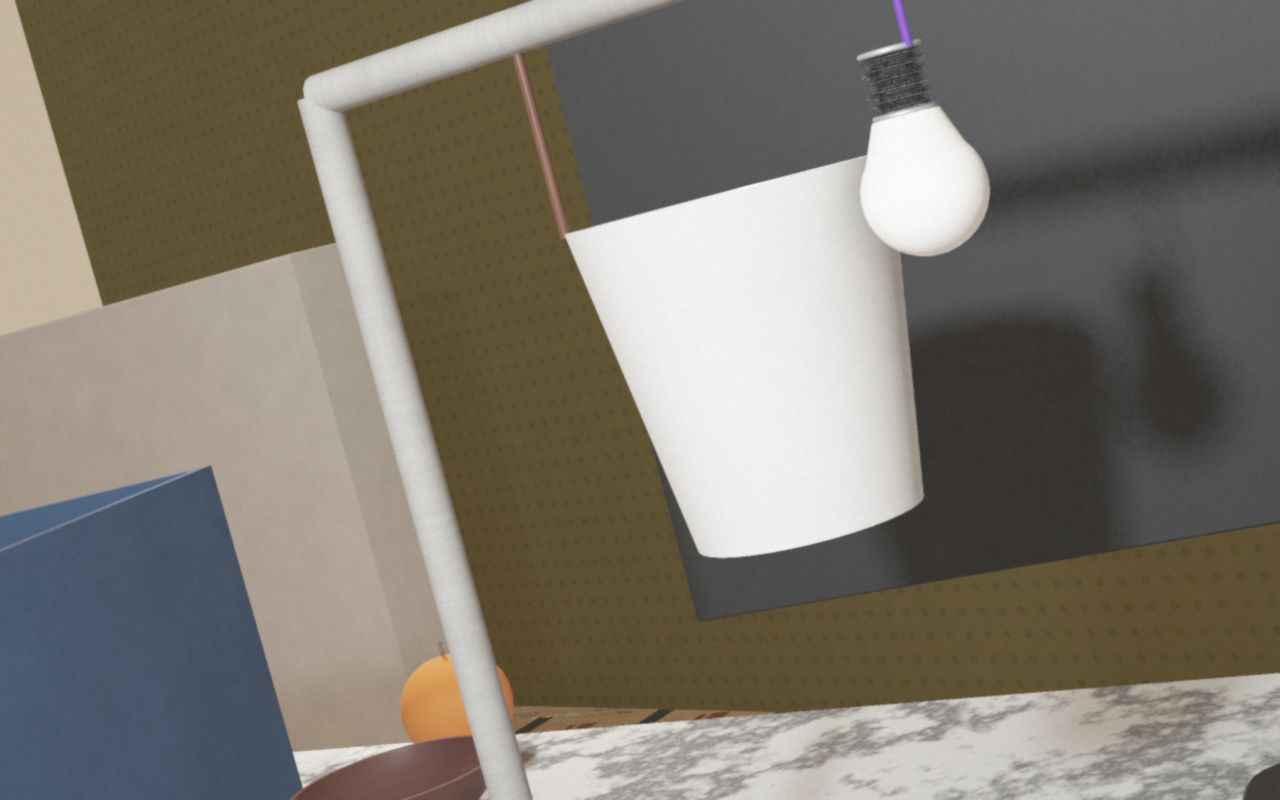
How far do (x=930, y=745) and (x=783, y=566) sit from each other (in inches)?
9.95

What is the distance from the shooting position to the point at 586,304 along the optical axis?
4.316 meters

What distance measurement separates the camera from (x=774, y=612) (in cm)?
413.5

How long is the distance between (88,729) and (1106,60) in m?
0.602

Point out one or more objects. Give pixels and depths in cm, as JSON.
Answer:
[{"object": "bulb", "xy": [917, 162], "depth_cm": 48.7}]

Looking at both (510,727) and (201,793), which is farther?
(201,793)

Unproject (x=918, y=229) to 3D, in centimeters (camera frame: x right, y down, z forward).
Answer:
(6.7, -4.1, 49.0)

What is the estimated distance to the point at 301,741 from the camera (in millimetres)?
3118

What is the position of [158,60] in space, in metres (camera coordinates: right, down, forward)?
(-1.263, -0.890, 5.316)

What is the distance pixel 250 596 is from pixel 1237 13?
2.558 meters

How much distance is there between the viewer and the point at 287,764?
120.0cm

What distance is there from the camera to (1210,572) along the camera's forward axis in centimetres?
334.3

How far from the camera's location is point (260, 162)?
200.33 inches

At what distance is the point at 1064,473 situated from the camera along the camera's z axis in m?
0.775

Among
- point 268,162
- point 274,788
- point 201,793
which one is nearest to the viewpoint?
point 201,793

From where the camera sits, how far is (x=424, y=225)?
15.289 feet

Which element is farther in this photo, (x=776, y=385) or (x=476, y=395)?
(x=476, y=395)

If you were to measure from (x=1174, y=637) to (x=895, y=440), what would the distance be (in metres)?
3.042
